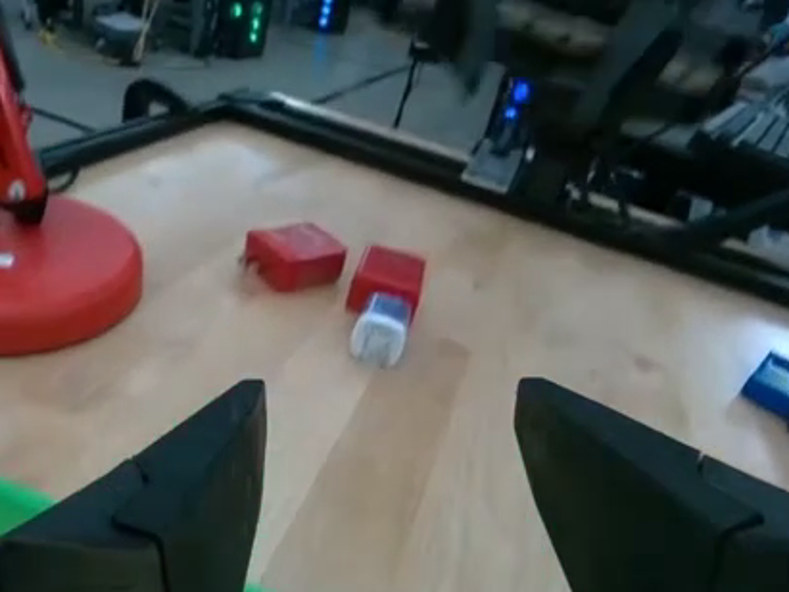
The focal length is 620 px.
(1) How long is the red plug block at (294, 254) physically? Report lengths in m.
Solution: 0.066 m
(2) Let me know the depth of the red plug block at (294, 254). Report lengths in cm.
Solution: 40.6 cm
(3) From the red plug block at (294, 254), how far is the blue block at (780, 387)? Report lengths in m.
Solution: 0.336 m
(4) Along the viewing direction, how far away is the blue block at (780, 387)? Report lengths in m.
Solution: 0.411 m
